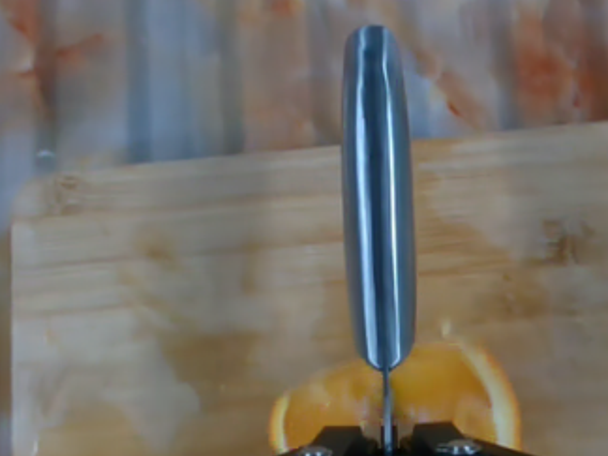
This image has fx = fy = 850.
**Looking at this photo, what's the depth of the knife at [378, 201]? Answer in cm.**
16.2 centimetres

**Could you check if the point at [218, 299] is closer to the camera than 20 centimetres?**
no

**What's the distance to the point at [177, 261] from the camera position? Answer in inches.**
13.4 inches

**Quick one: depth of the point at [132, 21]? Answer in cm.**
38.1 centimetres

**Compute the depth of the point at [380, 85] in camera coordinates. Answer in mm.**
161 millimetres

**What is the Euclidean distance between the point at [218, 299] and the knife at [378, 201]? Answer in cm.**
18.3 centimetres

